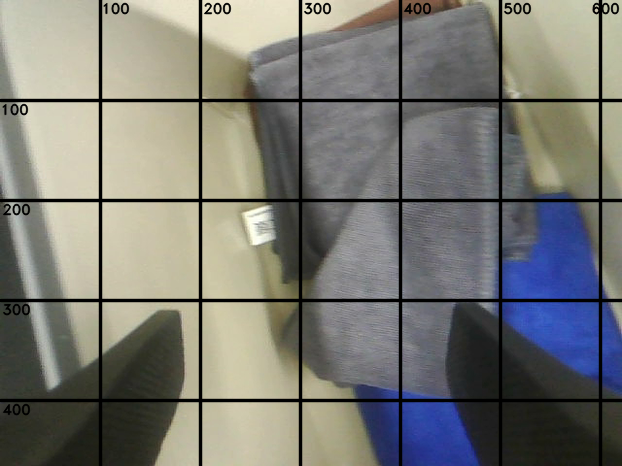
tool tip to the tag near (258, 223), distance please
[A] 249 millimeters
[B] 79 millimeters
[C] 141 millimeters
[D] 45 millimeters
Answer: A
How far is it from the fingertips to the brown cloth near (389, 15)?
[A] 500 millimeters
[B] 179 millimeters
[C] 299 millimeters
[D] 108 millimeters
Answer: C
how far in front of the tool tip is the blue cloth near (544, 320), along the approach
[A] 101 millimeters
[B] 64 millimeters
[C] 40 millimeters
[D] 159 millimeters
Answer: D
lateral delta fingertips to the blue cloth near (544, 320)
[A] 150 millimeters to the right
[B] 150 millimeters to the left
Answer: A
